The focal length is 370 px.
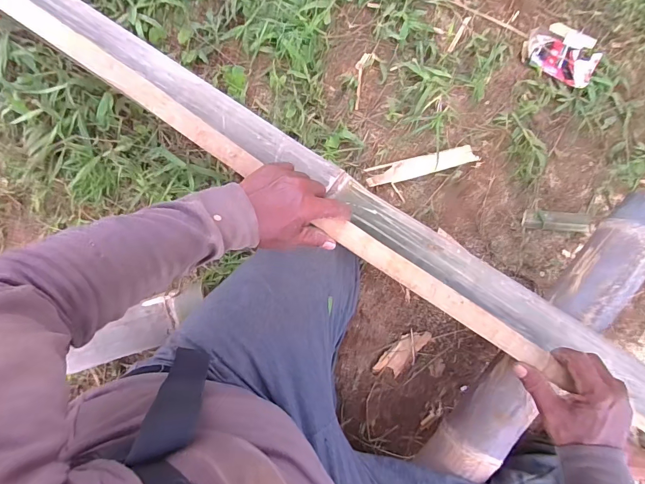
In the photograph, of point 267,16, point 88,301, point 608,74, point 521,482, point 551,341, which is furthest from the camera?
point 608,74

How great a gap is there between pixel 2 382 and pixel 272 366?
32.9cm

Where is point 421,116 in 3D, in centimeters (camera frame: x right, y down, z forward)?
(18.8, -23.5, 72.4)

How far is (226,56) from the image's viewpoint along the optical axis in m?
0.710

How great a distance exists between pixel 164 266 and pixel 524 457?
27.18 inches

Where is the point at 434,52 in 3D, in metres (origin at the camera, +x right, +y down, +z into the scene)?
(0.211, -0.355, 0.728)

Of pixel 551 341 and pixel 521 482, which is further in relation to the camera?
pixel 521 482

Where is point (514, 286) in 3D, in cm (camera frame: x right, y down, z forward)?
(27.0, 6.5, 52.5)

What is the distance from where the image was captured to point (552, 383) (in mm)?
438

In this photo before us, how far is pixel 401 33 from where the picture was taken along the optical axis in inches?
28.07

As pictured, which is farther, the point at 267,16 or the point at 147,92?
the point at 267,16

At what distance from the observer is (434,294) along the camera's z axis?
0.444 meters

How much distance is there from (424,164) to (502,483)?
0.552 metres

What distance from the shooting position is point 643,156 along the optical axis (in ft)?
2.523

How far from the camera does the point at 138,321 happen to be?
569 mm

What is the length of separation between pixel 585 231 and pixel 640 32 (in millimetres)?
432

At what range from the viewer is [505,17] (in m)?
0.762

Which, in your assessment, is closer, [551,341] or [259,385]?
[259,385]

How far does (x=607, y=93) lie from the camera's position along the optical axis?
2.537ft

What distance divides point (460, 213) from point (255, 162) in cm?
43.9

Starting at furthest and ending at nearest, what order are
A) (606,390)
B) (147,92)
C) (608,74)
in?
(608,74)
(147,92)
(606,390)

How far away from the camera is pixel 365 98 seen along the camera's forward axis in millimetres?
724

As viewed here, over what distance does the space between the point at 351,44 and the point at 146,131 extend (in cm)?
41.6
